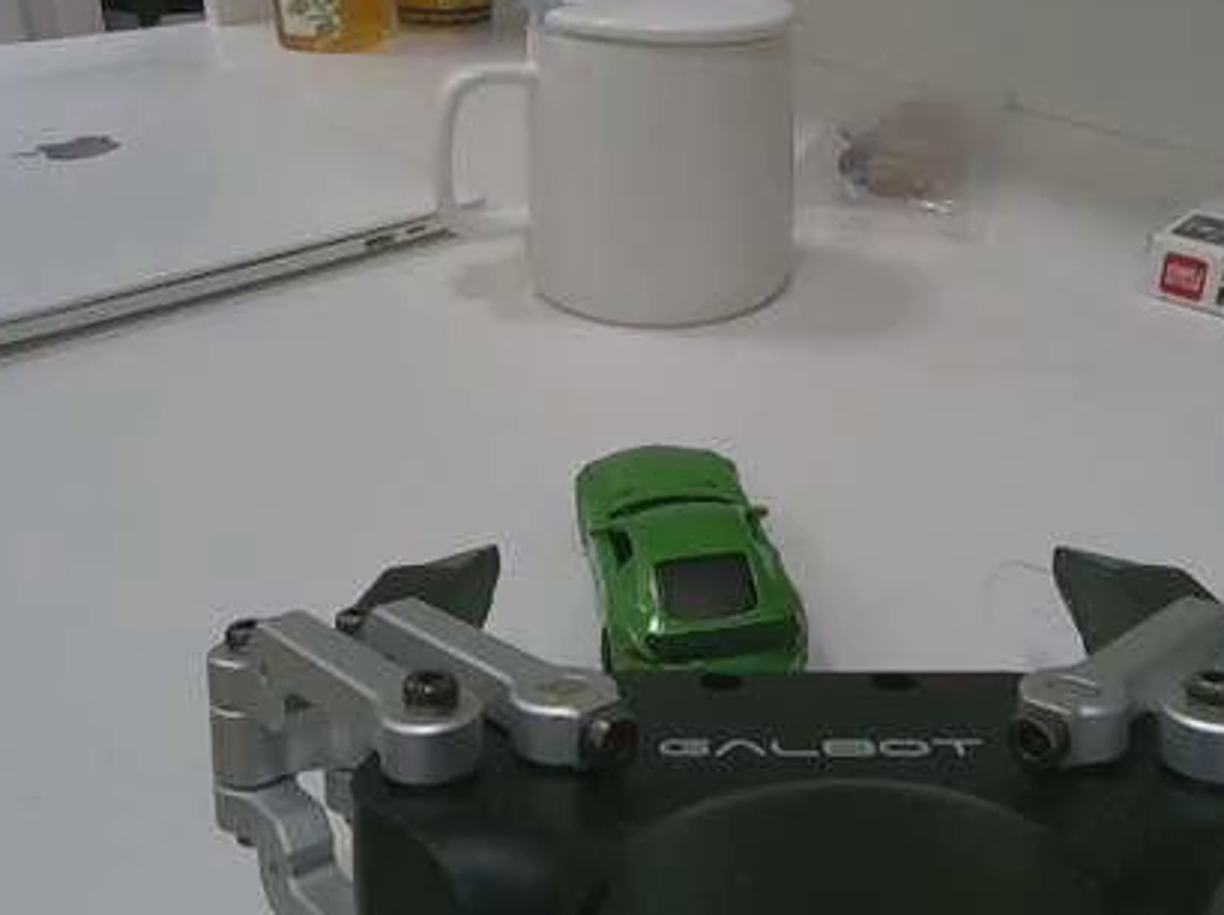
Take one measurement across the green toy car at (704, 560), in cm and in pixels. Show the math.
Real span ≈ 3.6 cm
Edge pixels: (594, 581), (776, 547)
Apparent span = √((776 − 594)² + (581 − 547)²) = 185 px
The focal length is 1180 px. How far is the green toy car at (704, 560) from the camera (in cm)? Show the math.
Depth = focal length × real span / apparent span = 1180 × 3.6 / 185 = 23.0 cm
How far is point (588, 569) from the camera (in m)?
0.261
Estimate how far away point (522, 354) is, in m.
0.356
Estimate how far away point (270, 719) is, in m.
0.161
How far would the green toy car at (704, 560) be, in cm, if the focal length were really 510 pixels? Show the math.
Depth = focal length × real span / apparent span = 510 × 3.6 / 185 = 9.9 cm
